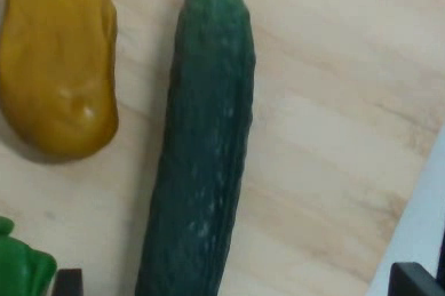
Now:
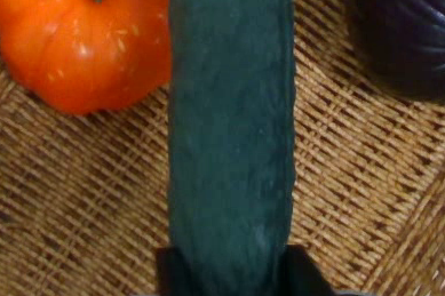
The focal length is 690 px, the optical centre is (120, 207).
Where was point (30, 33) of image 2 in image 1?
out of view
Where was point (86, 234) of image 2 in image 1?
out of view
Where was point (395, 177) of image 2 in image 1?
out of view
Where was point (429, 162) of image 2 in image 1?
out of view
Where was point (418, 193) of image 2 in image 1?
out of view
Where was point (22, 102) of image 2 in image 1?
out of view
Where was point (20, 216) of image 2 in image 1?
out of view
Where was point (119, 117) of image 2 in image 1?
out of view
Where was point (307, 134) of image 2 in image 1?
out of view
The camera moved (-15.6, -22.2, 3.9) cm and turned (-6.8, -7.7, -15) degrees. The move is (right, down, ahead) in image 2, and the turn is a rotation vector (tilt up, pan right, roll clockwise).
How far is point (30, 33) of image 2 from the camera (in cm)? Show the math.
Match in image 1: out of view, so can't triangulate
Depth ≈ 26.9 cm
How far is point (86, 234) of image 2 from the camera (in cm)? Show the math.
Match in image 1: out of view, so can't triangulate
Depth ≈ 30.3 cm
